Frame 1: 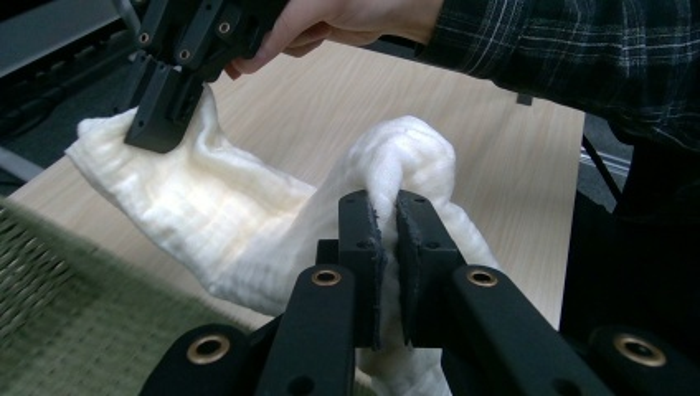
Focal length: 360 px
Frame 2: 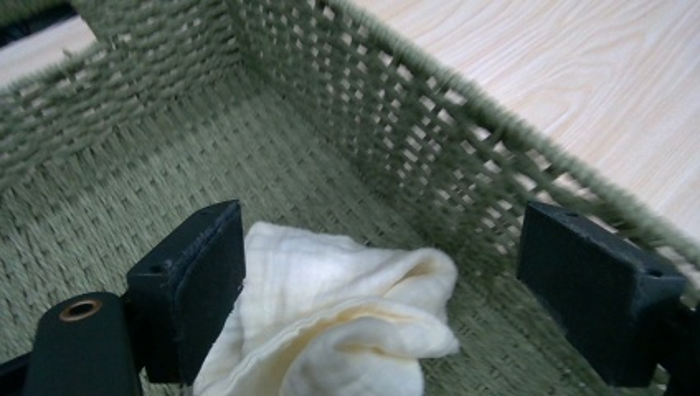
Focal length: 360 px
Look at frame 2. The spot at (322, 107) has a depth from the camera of 231 mm.
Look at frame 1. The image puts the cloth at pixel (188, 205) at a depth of 179 mm.
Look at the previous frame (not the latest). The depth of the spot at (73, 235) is 243 mm.
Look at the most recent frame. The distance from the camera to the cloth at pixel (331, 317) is 160 mm.
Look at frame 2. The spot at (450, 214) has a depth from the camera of 188 mm.
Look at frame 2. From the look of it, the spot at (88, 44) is 216 mm from the camera.
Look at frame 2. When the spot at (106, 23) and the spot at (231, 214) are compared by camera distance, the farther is the spot at (106, 23).
